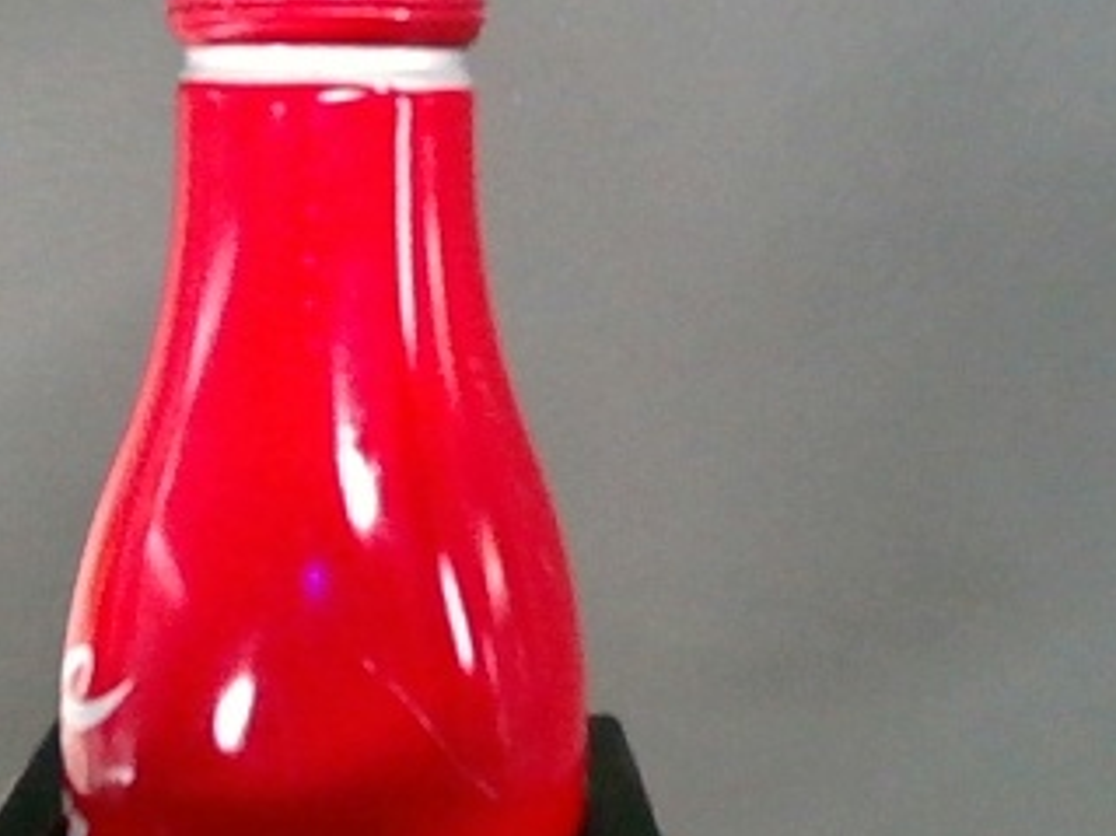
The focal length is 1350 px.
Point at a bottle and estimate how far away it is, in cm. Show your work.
Pixel: (323, 669)
Opposite edges: (106, 493), (544, 493)
Apparent span = 544 − 106 = 438 px
Real span ≈ 3.6 cm
Depth = focal length × real span / apparent span = 1350 × 3.6 / 438 = 11.1 cm
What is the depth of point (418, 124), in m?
0.104
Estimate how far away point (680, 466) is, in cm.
33.4
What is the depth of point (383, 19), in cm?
10.2
